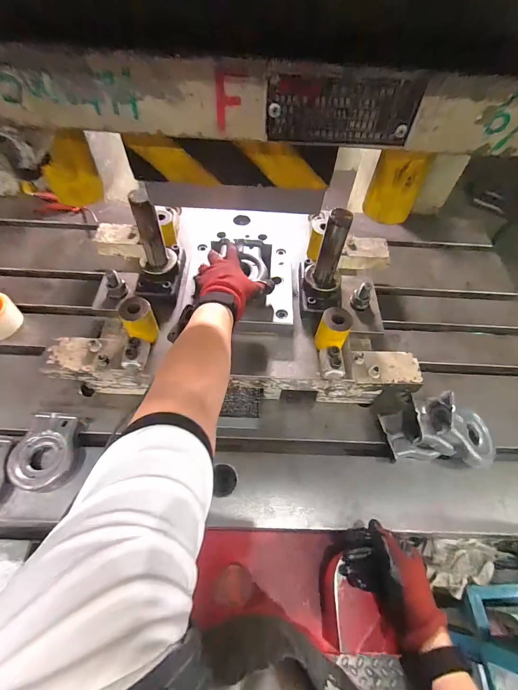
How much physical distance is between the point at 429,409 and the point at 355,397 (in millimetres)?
134

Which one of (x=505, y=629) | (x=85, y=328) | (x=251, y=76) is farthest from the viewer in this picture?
(x=505, y=629)

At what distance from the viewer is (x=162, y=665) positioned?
15.2cm

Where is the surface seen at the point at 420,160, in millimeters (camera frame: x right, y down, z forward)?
(145, -167, 295)

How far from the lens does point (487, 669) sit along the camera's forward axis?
732 millimetres

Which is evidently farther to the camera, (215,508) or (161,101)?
(215,508)

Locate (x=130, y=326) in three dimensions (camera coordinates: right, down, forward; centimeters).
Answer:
(-20.9, -3.0, 53.3)

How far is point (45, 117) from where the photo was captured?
22.7 cm

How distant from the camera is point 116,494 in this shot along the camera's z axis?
0.213m

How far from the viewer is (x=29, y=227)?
82.1 centimetres

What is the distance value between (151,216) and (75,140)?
23.8 cm

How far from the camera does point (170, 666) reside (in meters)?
0.154

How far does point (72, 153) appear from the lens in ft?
1.005

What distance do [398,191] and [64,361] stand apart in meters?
0.561

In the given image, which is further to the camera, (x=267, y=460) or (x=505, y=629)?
(x=505, y=629)

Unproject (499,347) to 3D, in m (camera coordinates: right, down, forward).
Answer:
(0.539, 0.005, 0.733)

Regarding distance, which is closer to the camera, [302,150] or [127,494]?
[127,494]

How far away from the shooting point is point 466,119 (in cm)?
22.0

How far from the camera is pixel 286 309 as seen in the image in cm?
59.5

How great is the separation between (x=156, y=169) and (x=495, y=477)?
2.343ft

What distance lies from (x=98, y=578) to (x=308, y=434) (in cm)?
46.4

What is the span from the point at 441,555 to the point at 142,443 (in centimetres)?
76.9

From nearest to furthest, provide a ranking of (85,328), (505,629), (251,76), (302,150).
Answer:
1. (251,76)
2. (302,150)
3. (85,328)
4. (505,629)
